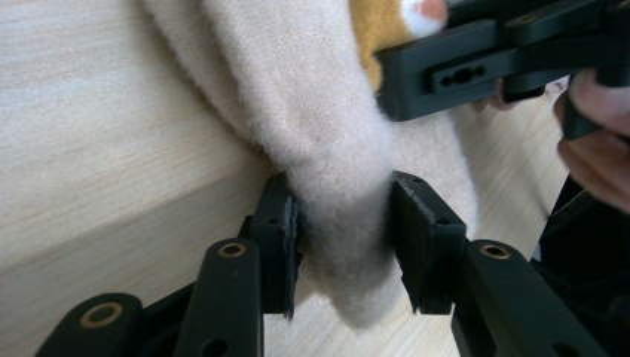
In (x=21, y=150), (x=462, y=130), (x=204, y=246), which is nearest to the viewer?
(x=21, y=150)

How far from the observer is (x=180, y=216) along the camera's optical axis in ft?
0.290

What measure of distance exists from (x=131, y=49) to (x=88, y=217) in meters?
0.046

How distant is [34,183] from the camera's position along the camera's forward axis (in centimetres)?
7.1

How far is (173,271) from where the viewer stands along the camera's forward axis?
85 mm

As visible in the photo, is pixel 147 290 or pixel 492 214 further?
pixel 492 214

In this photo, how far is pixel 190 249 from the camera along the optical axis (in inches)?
3.48

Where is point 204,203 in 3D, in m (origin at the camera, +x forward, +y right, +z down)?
(0.093, -0.031, 0.007)

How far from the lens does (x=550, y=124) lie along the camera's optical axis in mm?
290

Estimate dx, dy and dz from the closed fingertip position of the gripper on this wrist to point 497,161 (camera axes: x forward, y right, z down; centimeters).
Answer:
(9.8, 11.0, -1.7)

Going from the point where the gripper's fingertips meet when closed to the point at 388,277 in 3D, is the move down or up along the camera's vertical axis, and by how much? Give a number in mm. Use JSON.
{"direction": "down", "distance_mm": 21}

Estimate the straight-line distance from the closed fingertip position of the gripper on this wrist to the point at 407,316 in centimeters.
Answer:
6.3

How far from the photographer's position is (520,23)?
8.3cm

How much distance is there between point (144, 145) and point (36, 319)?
0.147 feet

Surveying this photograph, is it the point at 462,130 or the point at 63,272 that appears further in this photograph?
the point at 462,130

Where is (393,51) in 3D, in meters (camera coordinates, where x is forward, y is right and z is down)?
(0.084, 0.021, -0.033)

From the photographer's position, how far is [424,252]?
6.9cm

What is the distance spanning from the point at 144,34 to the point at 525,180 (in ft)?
0.823

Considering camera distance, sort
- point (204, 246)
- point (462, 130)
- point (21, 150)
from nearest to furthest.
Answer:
point (21, 150) → point (204, 246) → point (462, 130)

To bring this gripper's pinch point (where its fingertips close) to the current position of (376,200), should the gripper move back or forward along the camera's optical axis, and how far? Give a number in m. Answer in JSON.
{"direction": "back", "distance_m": 0.027}

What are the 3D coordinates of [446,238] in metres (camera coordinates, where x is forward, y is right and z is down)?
(0.066, 0.027, 0.013)

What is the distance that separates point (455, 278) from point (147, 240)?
75 mm

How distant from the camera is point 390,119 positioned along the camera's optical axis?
0.095 metres

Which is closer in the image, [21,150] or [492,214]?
[21,150]

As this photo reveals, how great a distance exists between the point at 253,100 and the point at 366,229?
0.141 feet

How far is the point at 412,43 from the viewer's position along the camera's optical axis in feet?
0.283

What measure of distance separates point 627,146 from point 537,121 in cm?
16.6
